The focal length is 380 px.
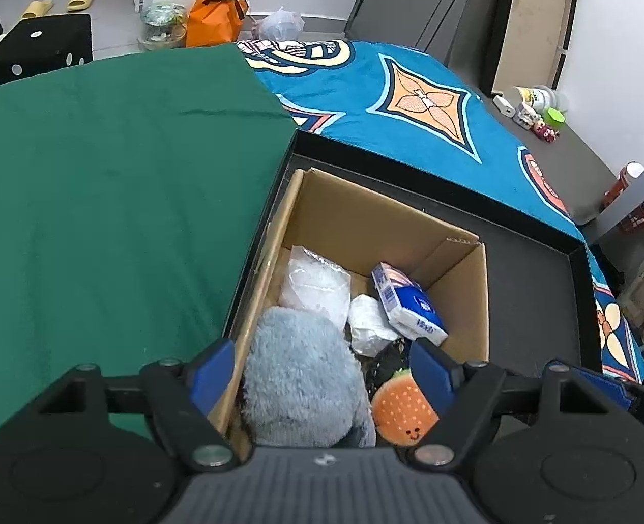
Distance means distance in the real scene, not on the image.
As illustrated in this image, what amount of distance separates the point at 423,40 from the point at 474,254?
132.0cm

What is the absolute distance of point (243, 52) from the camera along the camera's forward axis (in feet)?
1.670

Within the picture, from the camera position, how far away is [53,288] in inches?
10.67

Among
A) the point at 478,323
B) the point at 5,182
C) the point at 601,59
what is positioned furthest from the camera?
the point at 601,59

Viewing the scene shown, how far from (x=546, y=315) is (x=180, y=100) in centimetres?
52.8

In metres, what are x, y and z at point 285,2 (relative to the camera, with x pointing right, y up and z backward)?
(-0.156, 1.100, -1.331)

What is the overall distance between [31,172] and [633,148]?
1244 mm

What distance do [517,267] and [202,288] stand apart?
36.3 cm

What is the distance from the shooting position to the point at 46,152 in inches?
13.01

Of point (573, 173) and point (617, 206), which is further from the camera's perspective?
point (573, 173)

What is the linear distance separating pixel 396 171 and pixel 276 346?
0.284 metres

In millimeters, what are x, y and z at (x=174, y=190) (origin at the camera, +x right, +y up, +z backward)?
(-148, 72, -357)

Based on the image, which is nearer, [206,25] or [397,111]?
[397,111]

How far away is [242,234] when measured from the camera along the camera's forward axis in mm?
352

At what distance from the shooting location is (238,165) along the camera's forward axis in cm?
39.5

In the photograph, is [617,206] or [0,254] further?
[617,206]

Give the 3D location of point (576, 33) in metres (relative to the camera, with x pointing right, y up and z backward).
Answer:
(0.730, 0.649, -0.754)

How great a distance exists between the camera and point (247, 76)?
0.479 m

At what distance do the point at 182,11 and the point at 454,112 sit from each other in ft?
3.631

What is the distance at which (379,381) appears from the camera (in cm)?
25.6

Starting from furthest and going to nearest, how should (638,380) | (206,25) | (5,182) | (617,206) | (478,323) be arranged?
1. (206,25)
2. (617,206)
3. (638,380)
4. (5,182)
5. (478,323)

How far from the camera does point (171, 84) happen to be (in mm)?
433

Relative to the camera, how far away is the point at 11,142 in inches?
12.59
